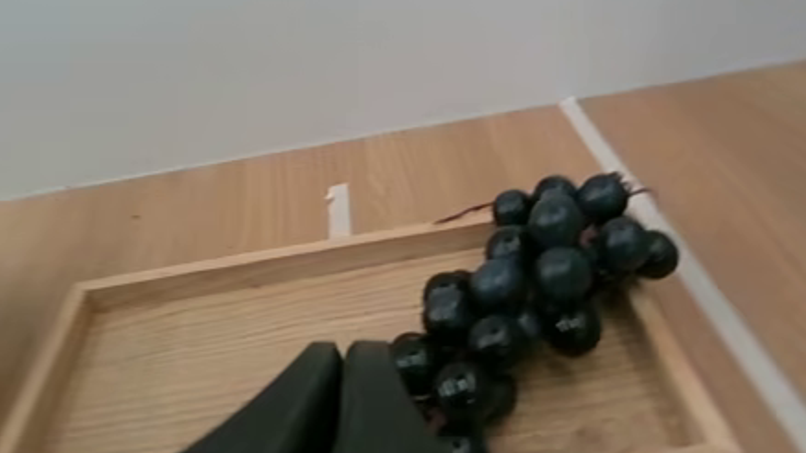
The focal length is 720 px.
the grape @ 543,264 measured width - 0.020 metres.
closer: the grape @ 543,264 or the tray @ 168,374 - The grape.
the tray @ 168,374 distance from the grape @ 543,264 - 0.172 metres.
